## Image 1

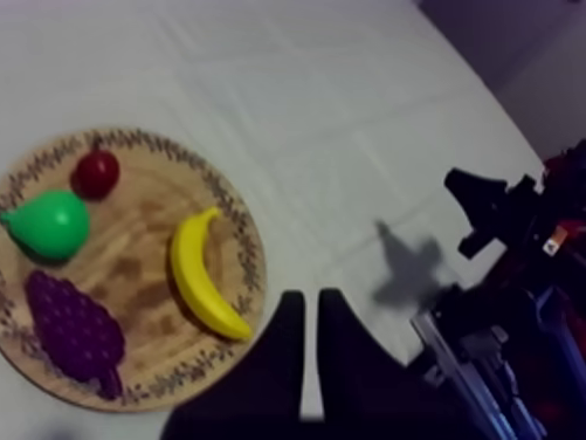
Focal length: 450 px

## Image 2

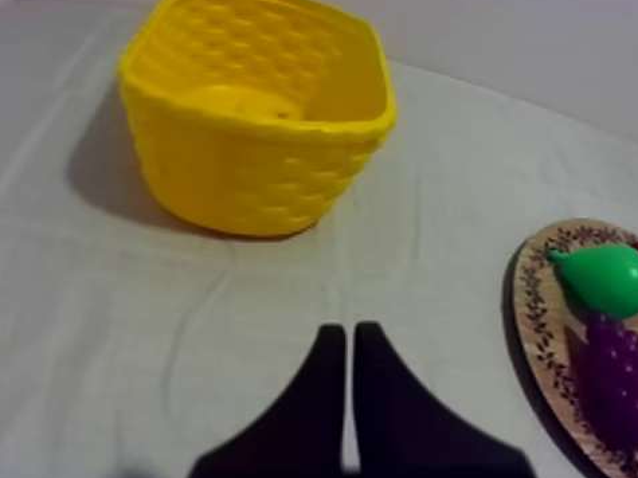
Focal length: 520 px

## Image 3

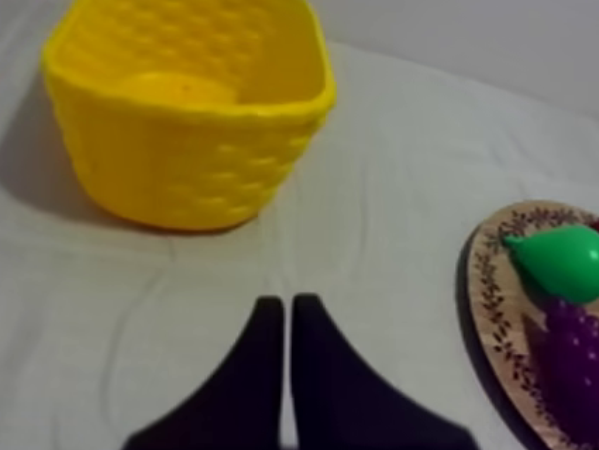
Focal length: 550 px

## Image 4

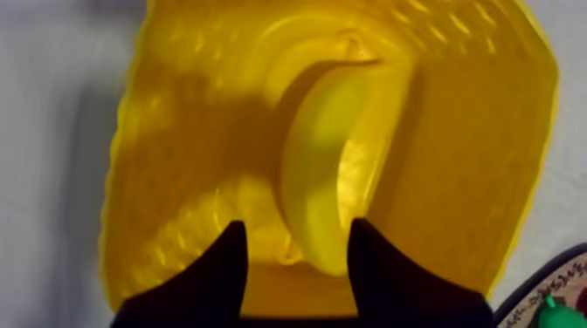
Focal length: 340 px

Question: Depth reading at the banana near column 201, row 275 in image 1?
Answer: ~45.7 centimetres

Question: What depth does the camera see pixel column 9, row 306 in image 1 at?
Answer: ~37.8 centimetres

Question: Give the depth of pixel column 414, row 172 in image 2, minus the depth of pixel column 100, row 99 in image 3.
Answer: 22.4 centimetres

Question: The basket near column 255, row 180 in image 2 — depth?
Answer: ~34.1 centimetres

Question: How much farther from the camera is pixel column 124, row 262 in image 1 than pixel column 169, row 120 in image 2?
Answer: 15.5 centimetres

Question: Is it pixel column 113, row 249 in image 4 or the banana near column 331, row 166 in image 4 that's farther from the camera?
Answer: The banana near column 331, row 166 in image 4

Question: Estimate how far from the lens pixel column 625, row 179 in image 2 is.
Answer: ~64.2 centimetres

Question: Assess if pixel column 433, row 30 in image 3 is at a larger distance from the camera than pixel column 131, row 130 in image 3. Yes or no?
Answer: Yes

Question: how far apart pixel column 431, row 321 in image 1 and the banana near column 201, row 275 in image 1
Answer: ~31.7 centimetres

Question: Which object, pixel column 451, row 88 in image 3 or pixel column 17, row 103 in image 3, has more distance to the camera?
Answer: Pixel column 451, row 88 in image 3

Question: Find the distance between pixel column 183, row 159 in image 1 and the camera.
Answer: ~55.1 centimetres

